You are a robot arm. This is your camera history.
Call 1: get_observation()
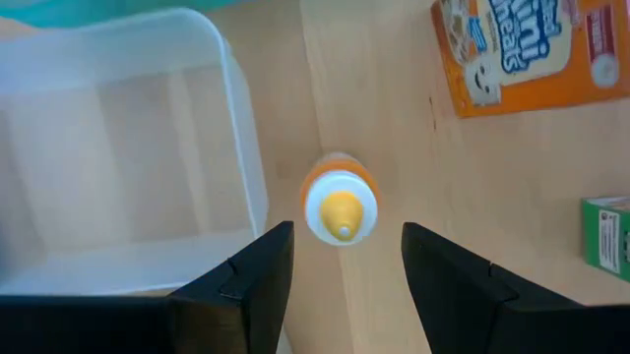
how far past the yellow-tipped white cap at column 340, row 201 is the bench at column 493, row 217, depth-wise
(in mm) Estimated 100 mm.
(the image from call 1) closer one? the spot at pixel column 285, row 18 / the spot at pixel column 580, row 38 It looks like the spot at pixel column 580, row 38 is nearer.
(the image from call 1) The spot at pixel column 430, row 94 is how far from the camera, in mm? It's roughly 203 mm from the lens.
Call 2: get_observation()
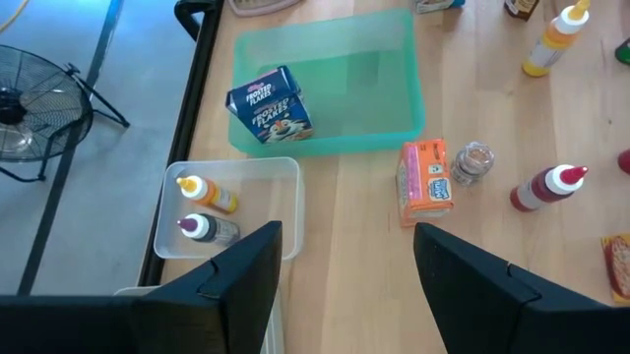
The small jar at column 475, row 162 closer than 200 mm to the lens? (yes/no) No
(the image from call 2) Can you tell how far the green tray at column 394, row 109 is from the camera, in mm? It's roughly 463 mm from the lens.
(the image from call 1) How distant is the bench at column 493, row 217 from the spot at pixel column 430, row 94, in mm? I get 92 mm.
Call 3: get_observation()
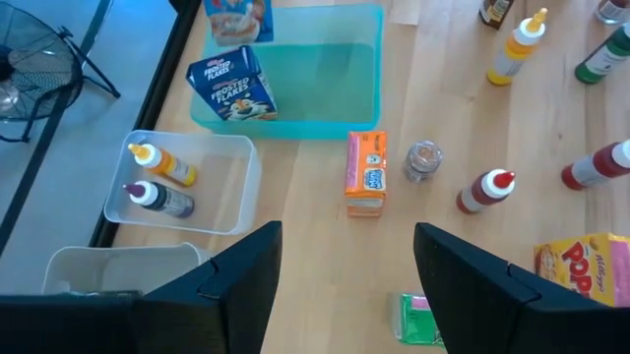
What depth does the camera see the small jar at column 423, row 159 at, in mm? Around 377 mm.
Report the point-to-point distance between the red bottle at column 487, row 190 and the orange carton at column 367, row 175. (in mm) About 129 mm apart.
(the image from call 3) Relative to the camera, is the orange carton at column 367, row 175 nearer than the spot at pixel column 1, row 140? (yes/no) Yes
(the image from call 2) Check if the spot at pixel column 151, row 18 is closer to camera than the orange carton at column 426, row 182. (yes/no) No
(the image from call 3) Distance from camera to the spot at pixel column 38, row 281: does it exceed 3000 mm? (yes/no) No
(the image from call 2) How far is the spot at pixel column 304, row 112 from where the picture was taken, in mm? Roughly 416 mm from the viewpoint.
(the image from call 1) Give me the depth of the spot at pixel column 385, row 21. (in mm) I'd say 197 mm.
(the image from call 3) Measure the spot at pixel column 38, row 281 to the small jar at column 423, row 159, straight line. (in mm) approx 1704 mm
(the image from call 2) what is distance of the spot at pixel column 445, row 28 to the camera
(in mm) I'd say 487 mm.
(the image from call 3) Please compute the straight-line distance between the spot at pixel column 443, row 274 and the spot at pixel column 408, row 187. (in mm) Just about 354 mm.
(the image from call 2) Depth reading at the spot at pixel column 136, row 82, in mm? Looks like 1650 mm.
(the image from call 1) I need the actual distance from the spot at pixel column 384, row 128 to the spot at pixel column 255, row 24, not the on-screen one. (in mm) About 105 mm apart.
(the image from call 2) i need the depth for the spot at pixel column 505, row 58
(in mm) I'd estimate 455 mm.
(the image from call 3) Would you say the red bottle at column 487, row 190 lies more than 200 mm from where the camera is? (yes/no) Yes
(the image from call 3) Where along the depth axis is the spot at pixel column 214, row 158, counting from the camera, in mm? 476 mm from the camera.
